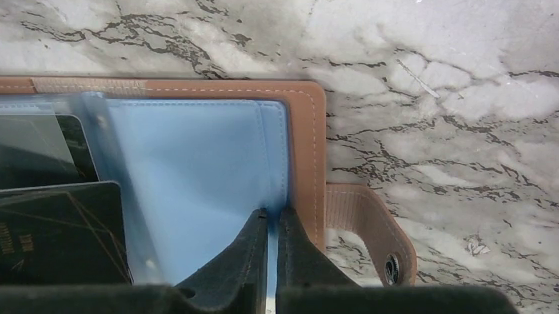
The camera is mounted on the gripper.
- Horizontally speaking, is the closing strap near (355, 210) right of the tool tip?
- yes
